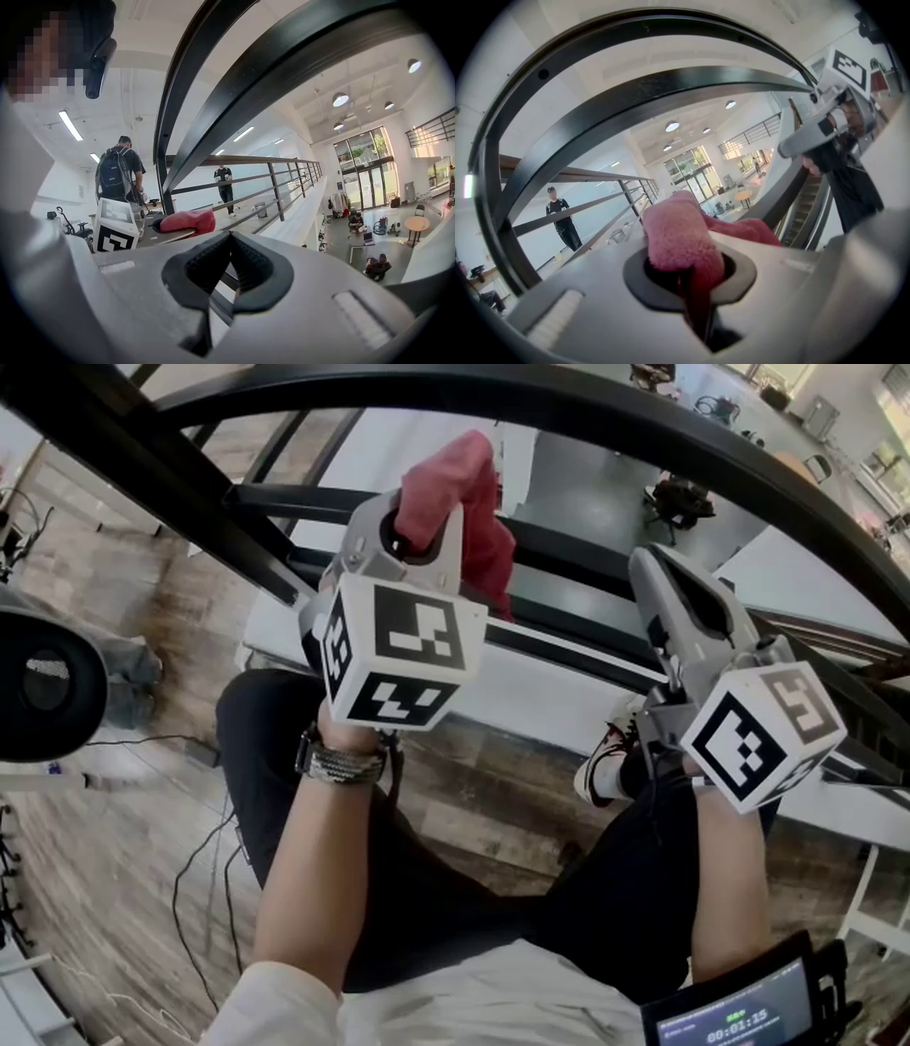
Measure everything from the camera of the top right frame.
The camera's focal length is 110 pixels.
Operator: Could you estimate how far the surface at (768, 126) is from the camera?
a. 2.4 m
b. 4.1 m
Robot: b
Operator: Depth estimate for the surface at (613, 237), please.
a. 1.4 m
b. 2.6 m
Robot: a
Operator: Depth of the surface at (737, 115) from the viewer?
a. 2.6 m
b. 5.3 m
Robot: b
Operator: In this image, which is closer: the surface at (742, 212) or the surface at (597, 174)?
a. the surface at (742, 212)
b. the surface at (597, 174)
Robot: b
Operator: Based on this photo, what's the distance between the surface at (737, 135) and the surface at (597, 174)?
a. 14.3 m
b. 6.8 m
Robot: b
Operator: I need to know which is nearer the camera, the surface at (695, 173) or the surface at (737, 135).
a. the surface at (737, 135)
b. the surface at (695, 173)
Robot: a
